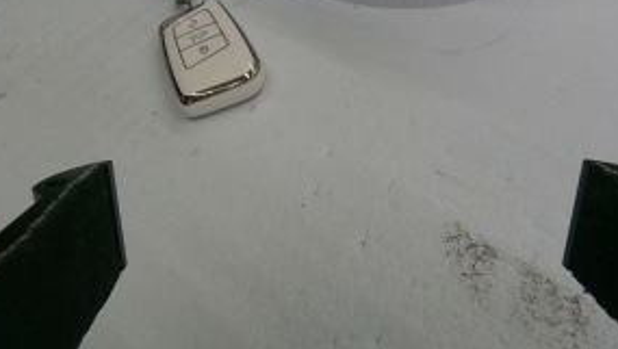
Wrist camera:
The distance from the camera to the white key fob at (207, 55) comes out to 21 cm.
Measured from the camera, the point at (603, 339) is 15 cm away.
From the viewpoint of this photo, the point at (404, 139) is 19 cm away.
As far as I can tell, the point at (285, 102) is 21 cm from the camera.
